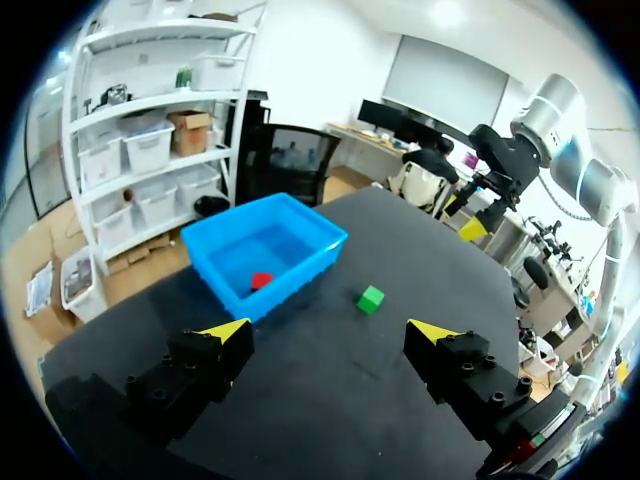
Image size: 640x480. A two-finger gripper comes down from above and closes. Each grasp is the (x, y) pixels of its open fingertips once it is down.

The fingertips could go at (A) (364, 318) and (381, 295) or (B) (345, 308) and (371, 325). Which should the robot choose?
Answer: A

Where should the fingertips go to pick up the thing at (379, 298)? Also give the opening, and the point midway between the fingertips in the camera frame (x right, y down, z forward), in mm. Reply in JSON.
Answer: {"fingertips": [[356, 294], [380, 311]], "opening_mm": 51, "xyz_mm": [67, 99, 344]}

